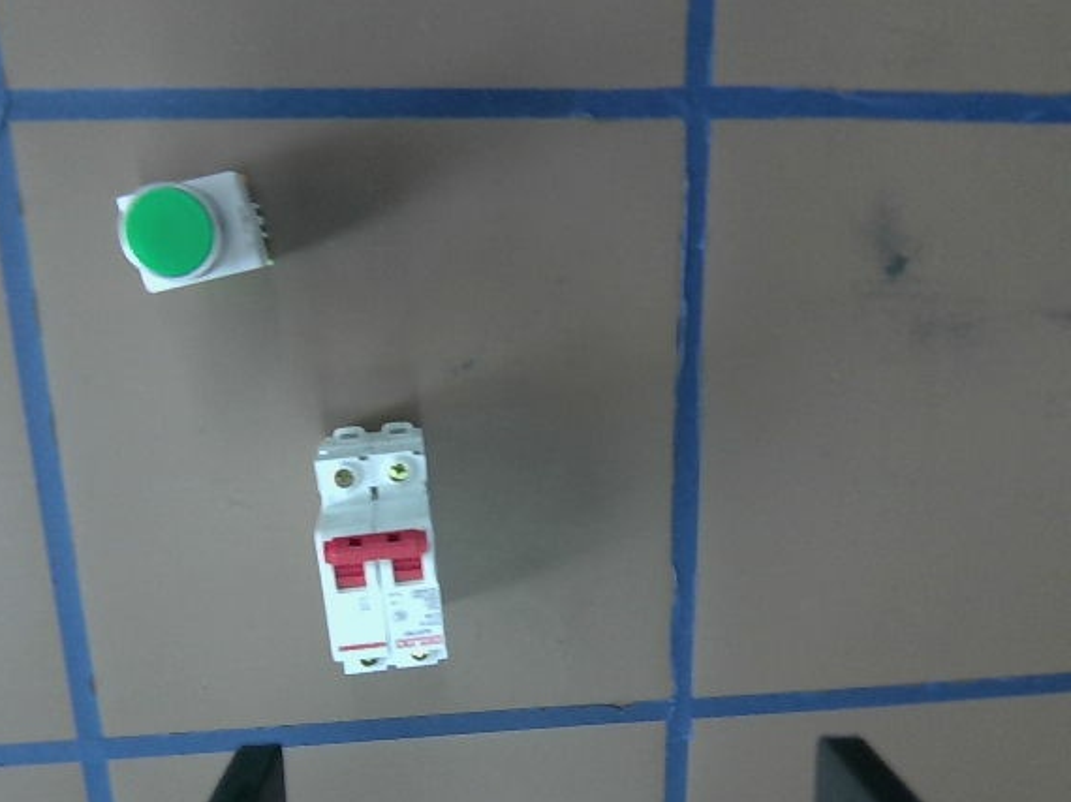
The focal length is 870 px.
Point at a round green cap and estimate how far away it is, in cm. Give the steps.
Location: (166, 220)
Edge pixels: (139, 261), (200, 200)
Apparent size = √((200 − 139)² + (261 − 200)²) = 86 px
Physical size ≈ 2.4 cm
Depth = focal length × physical size ÷ apparent size = 870 × 2.4 ÷ 86 = 24.3 cm
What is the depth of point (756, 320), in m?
0.328
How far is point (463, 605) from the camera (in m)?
0.346
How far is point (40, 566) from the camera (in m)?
0.327
